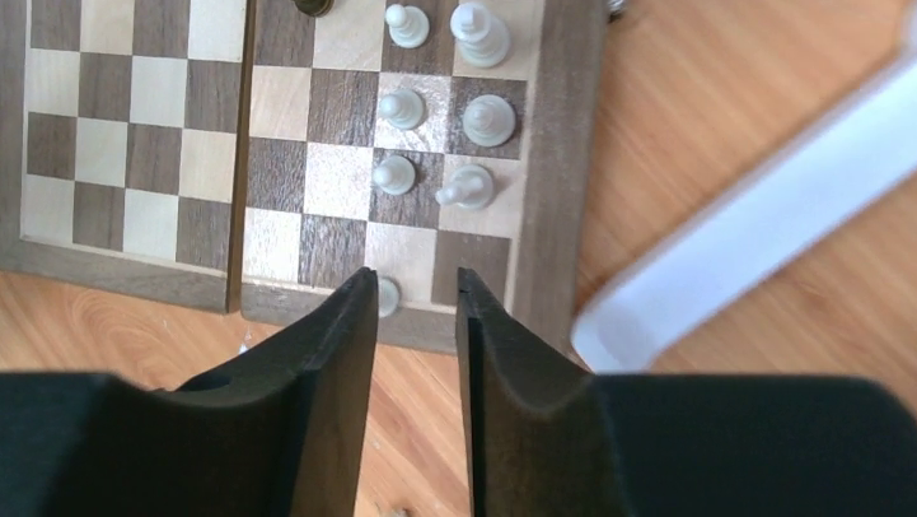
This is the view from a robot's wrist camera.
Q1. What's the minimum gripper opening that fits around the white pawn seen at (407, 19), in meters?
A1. 0.016 meters

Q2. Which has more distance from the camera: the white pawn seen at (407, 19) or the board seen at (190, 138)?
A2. The board

